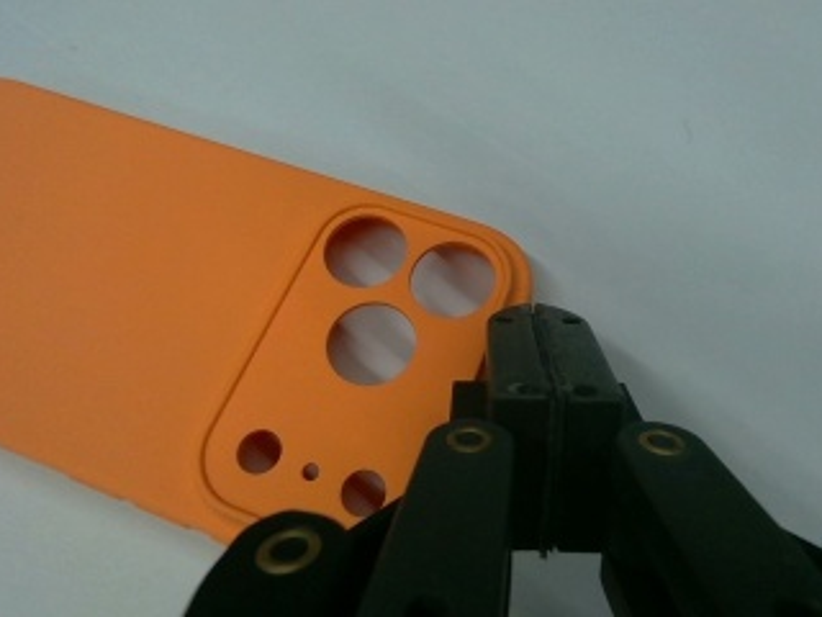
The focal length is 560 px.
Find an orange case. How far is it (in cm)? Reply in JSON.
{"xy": [142, 302], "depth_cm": 10.0}
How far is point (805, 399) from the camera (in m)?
0.111
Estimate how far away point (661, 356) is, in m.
0.117
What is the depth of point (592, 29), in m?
0.159
